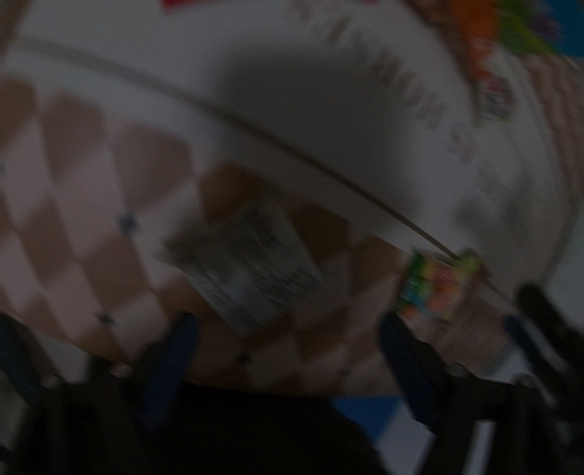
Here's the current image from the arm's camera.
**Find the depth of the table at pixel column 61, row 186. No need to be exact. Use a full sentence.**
The range from the camera to the table at pixel column 61, row 186 is 12 centimetres.

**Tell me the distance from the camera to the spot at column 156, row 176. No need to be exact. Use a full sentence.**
The distance between the lens and the spot at column 156, row 176 is 14 centimetres.

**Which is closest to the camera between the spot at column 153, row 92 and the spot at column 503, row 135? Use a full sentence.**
Of the spot at column 153, row 92 and the spot at column 503, row 135, nearest the camera position is the spot at column 153, row 92.

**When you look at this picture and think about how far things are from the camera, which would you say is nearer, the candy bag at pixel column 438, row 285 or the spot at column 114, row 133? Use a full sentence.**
Of the candy bag at pixel column 438, row 285 and the spot at column 114, row 133, the lower depth value goes to the spot at column 114, row 133.

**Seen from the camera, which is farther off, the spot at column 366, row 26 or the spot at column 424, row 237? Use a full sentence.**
Comparing the spot at column 424, row 237 and the spot at column 366, row 26, the more distant object is the spot at column 424, row 237.

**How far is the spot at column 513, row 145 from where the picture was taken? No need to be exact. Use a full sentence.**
Relative to the camera, the spot at column 513, row 145 sits at a depth of 23 centimetres.

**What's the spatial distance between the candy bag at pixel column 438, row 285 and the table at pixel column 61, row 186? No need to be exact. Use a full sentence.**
The distance separating the candy bag at pixel column 438, row 285 and the table at pixel column 61, row 186 is roughly 32 centimetres.

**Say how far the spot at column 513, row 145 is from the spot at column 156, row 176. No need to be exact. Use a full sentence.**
The real-world distance between the spot at column 513, row 145 and the spot at column 156, row 176 is approximately 35 centimetres.

